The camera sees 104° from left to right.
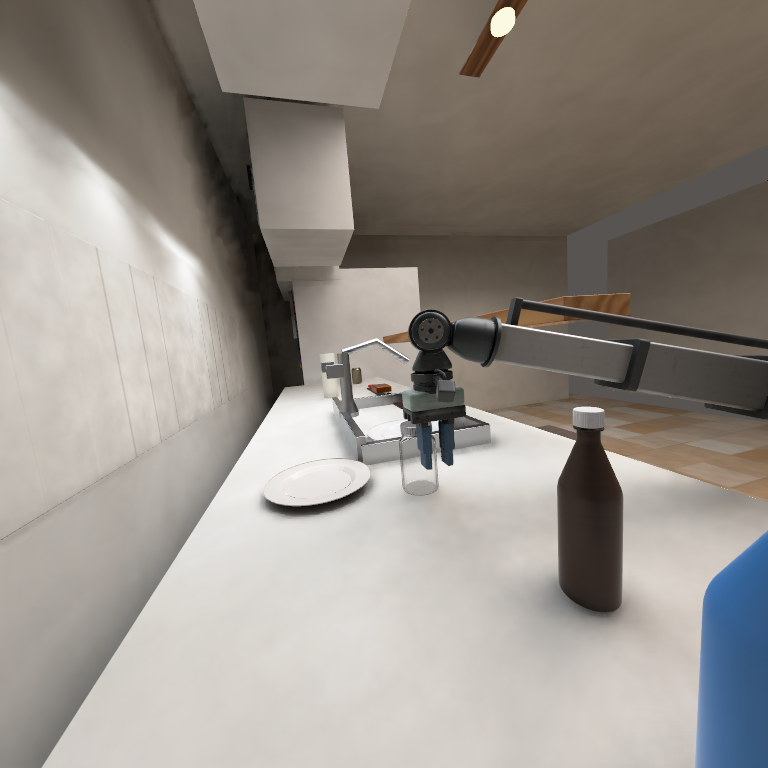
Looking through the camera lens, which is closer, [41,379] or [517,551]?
[517,551]

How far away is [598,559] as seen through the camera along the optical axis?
287 millimetres

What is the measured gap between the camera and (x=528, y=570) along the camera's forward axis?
1.172 feet

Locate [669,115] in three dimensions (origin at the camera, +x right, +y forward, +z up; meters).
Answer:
(2.232, 2.341, 2.099)

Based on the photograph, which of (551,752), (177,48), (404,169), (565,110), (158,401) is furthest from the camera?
(404,169)

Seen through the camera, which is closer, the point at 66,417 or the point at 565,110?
the point at 66,417

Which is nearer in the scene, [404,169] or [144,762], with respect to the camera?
[144,762]

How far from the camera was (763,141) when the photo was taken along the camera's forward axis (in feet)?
9.194

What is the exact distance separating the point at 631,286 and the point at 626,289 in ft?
0.299

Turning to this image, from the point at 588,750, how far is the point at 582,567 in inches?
5.09

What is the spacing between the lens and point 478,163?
276.1 cm

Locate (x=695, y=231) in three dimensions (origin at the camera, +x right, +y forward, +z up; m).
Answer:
(4.499, 4.325, 2.203)

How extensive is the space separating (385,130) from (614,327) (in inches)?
217.65

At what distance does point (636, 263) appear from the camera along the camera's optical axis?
16.802 feet

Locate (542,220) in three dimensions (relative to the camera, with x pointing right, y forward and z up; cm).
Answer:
(226.8, 428.6, 234.0)

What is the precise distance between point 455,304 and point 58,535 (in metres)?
4.735

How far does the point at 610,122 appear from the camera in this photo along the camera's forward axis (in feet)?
7.752

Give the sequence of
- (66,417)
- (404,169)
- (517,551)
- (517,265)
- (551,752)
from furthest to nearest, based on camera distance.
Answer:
(517,265), (404,169), (66,417), (517,551), (551,752)

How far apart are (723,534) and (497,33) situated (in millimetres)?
2030

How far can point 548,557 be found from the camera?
0.375m

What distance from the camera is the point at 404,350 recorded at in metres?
2.995

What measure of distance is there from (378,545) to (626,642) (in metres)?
0.275

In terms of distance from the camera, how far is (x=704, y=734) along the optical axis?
0.501ft
